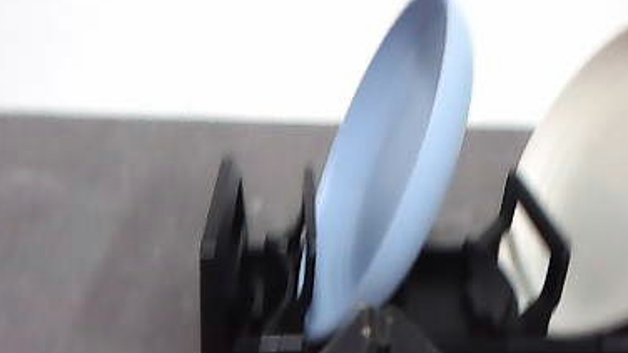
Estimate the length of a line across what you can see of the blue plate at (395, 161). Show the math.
Real size ≈ 18.7 cm
Edges: (323, 336), (454, 1)
Size in the image = √((454 - 323)² + (336 - 1)²) = 360 px
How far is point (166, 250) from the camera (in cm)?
52.2
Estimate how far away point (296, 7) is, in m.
0.736
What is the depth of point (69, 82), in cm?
74.3
